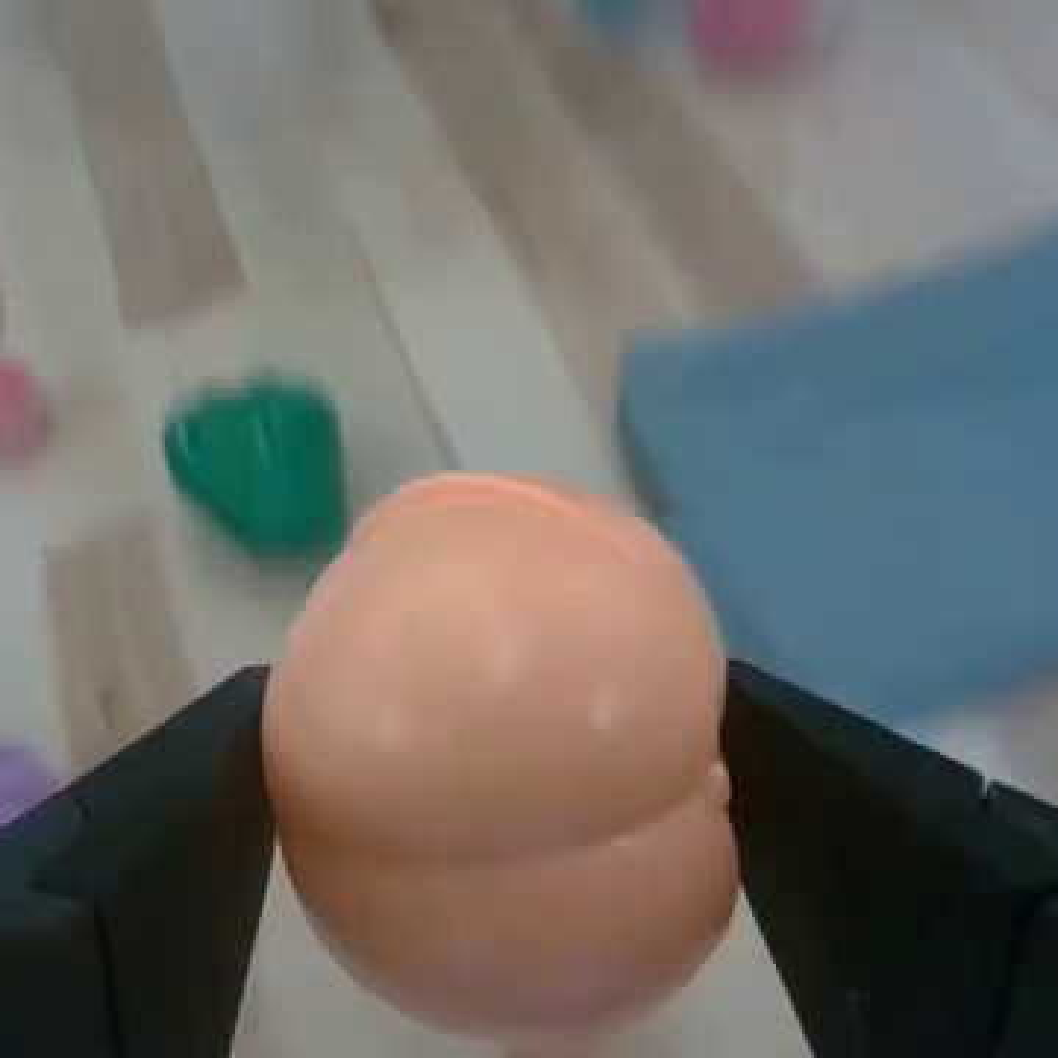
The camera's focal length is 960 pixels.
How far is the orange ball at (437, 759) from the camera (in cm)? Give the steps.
Real span ~ 4.2 cm
Edges: (269, 770), (714, 743)
Span in the image = sqrt((714 - 269)**2 + (770 - 743)**2) = 446 px
Distance = focal length * real span / span in the image = 960 * 4.2 / 446 = 9.0 cm
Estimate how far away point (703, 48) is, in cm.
33.7
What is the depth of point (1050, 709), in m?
0.216
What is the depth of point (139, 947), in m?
0.064
